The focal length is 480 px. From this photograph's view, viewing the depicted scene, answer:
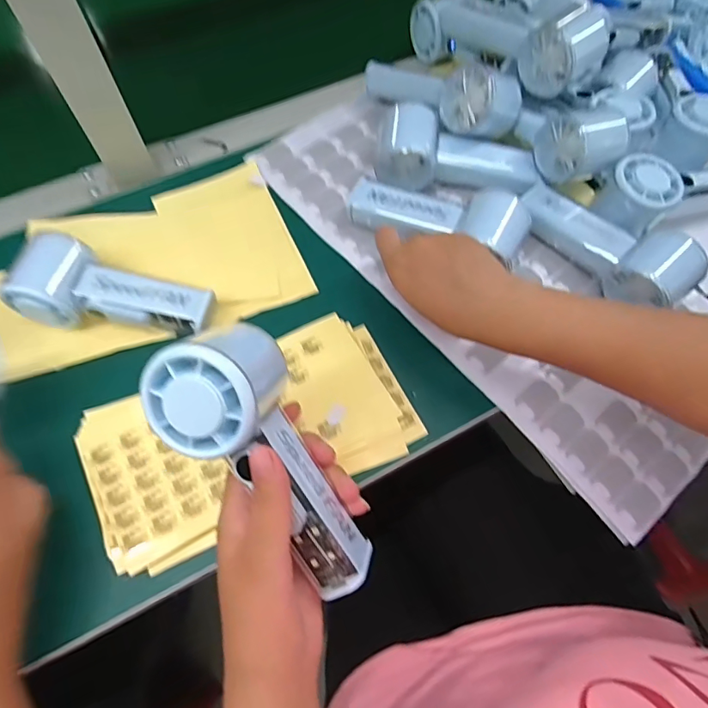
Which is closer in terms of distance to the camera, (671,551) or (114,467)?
(114,467)

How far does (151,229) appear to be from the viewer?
440 mm

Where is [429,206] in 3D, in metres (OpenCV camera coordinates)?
(0.064, -0.126, 0.410)

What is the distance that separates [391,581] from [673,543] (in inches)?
25.85

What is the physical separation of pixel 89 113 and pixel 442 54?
359 mm

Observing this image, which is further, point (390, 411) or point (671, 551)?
point (671, 551)

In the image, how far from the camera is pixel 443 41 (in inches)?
19.78

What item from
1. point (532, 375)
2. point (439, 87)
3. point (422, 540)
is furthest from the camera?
point (422, 540)

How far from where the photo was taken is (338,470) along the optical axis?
0.28 metres

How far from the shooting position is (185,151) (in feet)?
1.57

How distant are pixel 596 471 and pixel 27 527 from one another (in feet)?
1.30

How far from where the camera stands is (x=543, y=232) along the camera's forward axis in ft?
1.41

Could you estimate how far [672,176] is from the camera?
0.40m

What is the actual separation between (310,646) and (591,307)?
0.851 feet

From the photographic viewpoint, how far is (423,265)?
1.139 ft

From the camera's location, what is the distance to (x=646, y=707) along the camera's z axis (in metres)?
0.21

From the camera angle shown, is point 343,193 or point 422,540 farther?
point 422,540

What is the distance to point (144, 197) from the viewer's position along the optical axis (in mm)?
455

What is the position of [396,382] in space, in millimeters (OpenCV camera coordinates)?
(34, 23, 385)

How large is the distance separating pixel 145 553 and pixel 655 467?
1.235 ft

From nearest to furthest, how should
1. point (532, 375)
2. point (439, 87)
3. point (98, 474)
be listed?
point (98, 474) < point (532, 375) < point (439, 87)

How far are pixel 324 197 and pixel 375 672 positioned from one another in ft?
1.42

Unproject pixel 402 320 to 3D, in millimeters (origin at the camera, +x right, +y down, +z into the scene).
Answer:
(41, -28, 406)
